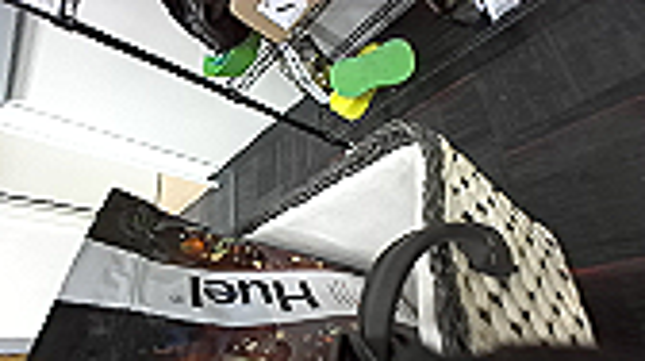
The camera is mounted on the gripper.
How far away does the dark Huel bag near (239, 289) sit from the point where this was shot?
24.5 cm
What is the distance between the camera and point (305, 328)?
23.4 cm
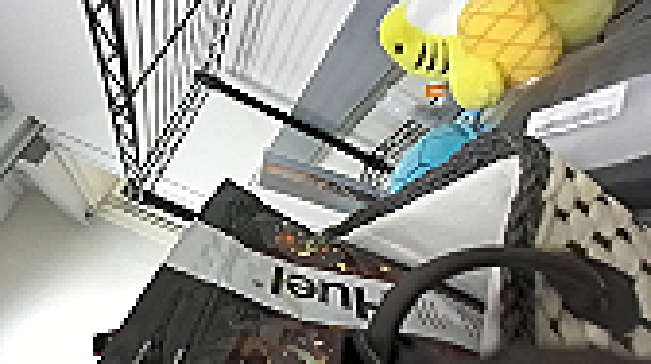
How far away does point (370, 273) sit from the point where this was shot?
25.6 cm
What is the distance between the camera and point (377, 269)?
26.2 cm
